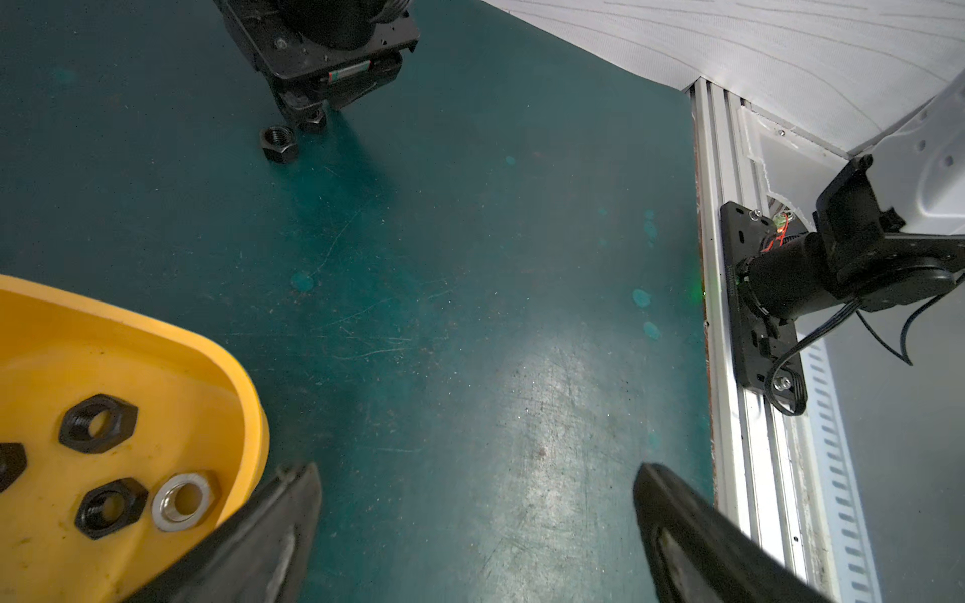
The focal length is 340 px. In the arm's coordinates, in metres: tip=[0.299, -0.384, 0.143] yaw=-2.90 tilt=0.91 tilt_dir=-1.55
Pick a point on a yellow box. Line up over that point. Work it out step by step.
Yellow box: pixel (156, 334)
Spot straight below the gripper: (421, 465)
Gap right in the image ≈ -0.124 m
Gap up in the image ≈ 0.050 m
Image right, in the arm's axes = (cos(yaw), sin(yaw)) = (cos(-2.90), sin(-2.90)) = (-0.971, -0.239)
Image up, in the arm's axes = (-sin(yaw), cos(yaw)) = (0.239, -0.971)
Move = gap right · image right + gap up · image up = -0.124 · (-0.971, -0.239) + 0.050 · (0.239, -0.971) = (0.132, -0.019) m
Goal = tip + move = (0.299, -0.384) + (0.132, -0.019) = (0.431, -0.403) m
Distance to move = √(0.132² + (-0.019)²) = 0.133 m
Lined up to begin with (within 0.02 m)? 0.133 ≥ 0.02, so no
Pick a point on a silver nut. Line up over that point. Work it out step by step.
Silver nut: pixel (185, 501)
Spot straight below the gripper: (421, 465)
Gap right in the image ≈ -0.120 m
Gap up in the image ≈ -0.015 m
Image right, in the arm's axes = (cos(yaw), sin(yaw)) = (cos(-2.90), sin(-2.90)) = (-0.971, -0.239)
Image up, in the arm's axes = (-sin(yaw), cos(yaw)) = (0.239, -0.971)
Move = gap right · image right + gap up · image up = -0.120 · (-0.971, -0.239) + (-0.015) · (0.239, -0.971) = (0.113, 0.043) m
Goal = tip + move = (0.299, -0.384) + (0.113, 0.043) = (0.412, -0.341) m
Distance to move = √(0.113² + 0.043²) = 0.121 m
Lined up to begin with (within 0.02 m)? 0.121 ≥ 0.02, so no
